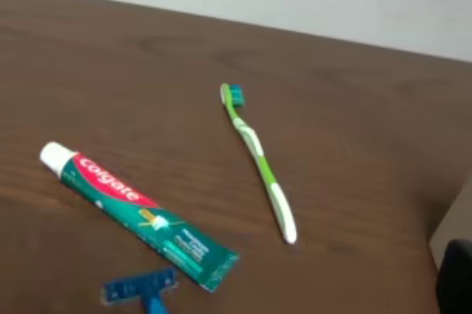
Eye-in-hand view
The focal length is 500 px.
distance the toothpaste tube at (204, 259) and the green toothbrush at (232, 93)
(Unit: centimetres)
About 19.1 centimeters
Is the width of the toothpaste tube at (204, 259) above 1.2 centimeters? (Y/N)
Y
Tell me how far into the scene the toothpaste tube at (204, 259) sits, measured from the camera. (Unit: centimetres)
About 29.2 centimeters
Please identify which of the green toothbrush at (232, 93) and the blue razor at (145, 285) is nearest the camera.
The blue razor
